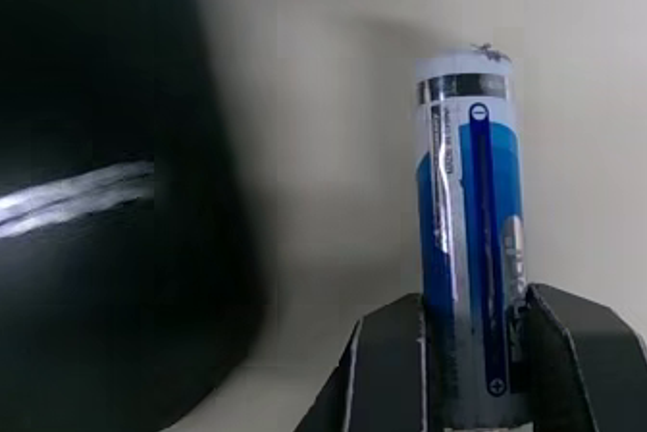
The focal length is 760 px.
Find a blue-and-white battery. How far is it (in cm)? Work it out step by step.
Position in the image: (470, 207)
Edges: (462, 53), (483, 431)
Size in pixels = √((483 − 462)² + (431 − 53)²) = 379 px
Real size ≈ 4.6 cm
Depth = focal length × real size ÷ size in pixels = 760 × 4.6 ÷ 379 = 9.2 cm
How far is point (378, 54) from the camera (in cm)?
11.8
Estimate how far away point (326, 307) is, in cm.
10.8
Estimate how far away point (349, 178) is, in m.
0.113
